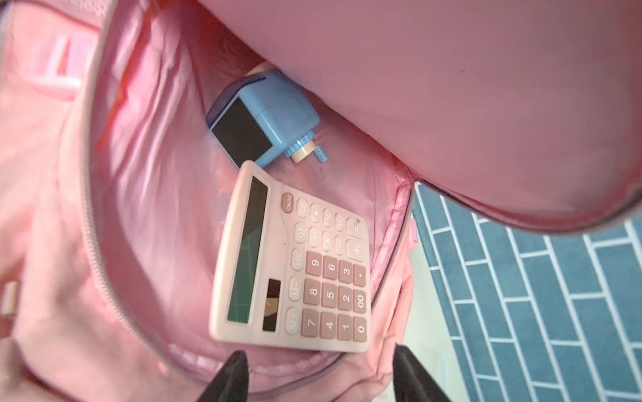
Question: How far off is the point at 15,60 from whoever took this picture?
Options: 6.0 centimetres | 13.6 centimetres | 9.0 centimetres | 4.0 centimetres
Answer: 13.6 centimetres

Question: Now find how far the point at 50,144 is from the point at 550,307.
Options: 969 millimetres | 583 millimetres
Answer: 583 millimetres

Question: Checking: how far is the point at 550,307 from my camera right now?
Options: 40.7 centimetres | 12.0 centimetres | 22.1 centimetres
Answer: 40.7 centimetres

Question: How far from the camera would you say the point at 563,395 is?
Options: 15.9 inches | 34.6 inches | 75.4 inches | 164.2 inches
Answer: 15.9 inches

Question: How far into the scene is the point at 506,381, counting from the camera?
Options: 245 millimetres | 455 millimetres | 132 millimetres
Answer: 455 millimetres

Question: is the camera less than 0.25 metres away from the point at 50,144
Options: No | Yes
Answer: Yes

